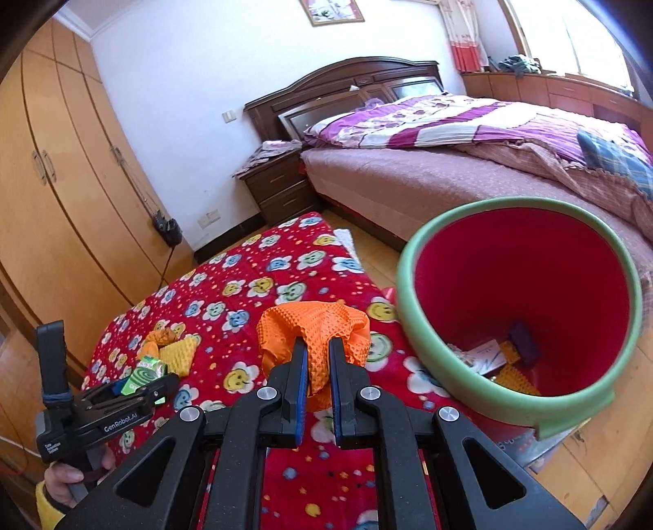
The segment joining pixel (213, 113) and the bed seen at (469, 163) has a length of 175 centimeters.
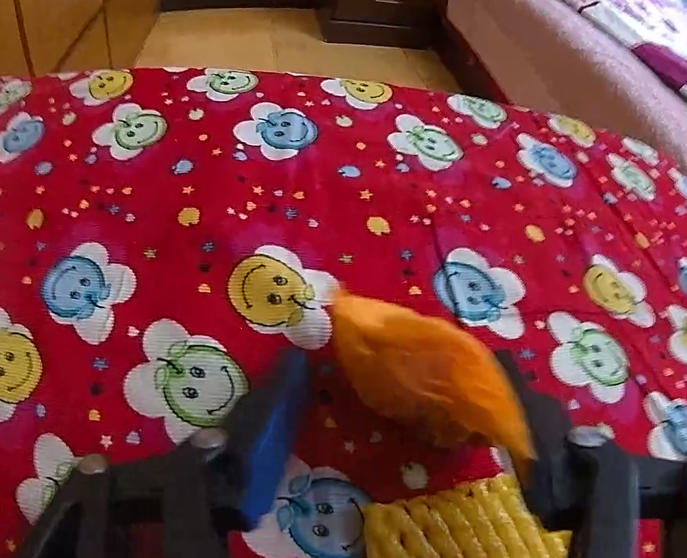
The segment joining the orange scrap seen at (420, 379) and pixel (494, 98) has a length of 120 centimeters.
